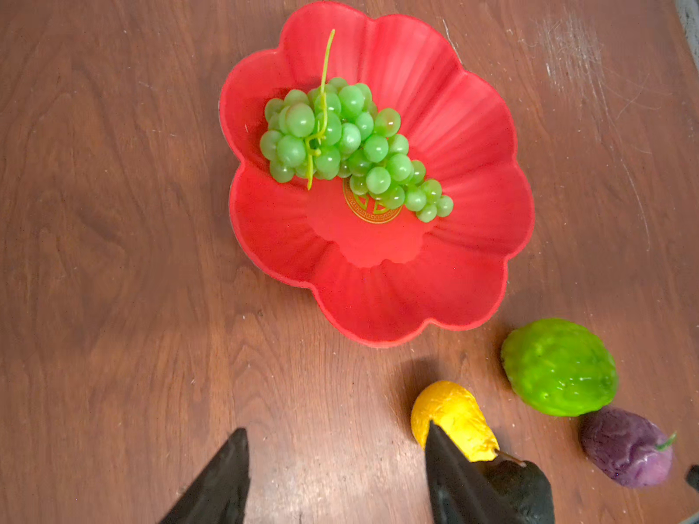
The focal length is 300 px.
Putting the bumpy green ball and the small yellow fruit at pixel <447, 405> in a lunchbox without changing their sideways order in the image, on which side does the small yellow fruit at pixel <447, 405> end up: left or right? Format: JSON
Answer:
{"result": "left"}
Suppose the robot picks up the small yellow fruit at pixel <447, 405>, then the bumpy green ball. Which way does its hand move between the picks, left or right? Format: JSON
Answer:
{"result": "right"}
